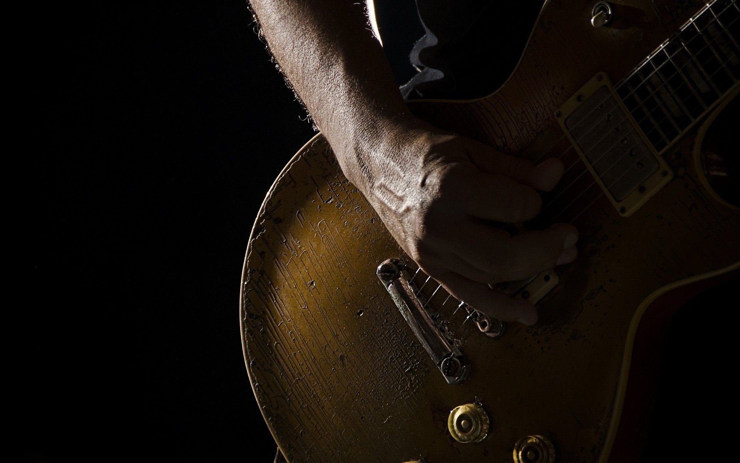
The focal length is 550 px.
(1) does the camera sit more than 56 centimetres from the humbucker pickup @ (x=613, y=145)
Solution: No.
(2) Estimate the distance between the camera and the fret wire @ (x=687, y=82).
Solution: About 36.7 centimetres.
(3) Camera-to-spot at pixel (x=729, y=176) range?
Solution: About 36.6 centimetres.
